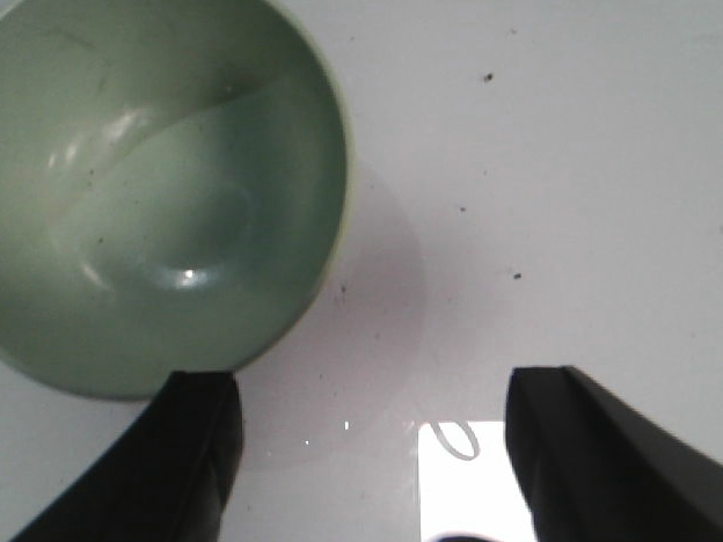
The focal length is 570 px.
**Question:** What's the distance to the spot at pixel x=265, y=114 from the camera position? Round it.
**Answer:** Around 0.23 metres

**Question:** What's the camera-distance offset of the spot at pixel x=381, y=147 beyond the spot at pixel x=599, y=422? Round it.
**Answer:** Around 0.15 metres

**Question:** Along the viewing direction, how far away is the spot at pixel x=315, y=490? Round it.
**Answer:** Around 0.23 metres

